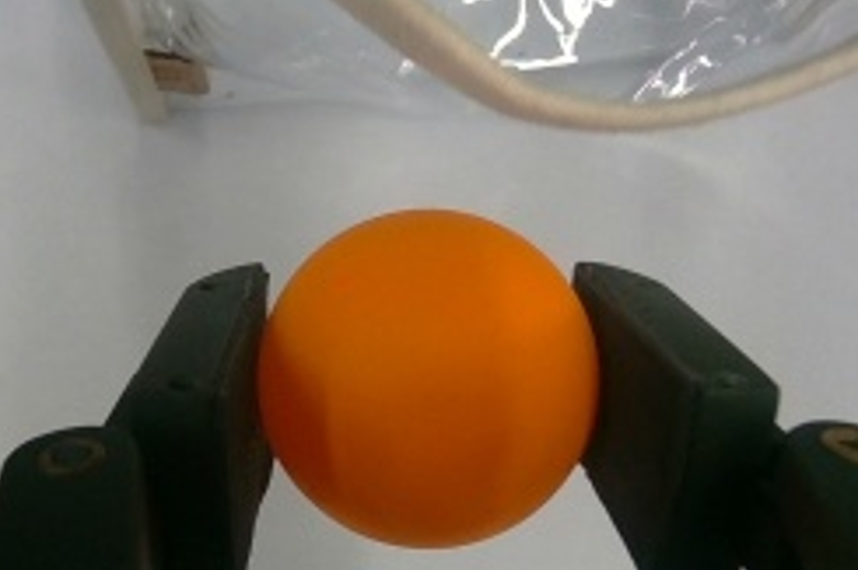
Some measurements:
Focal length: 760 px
I need the width of the orange ball located at (425,347). Looks like 41 millimetres.
Find the distance between the orange ball located at (425,347) and the camera. About 85 millimetres.
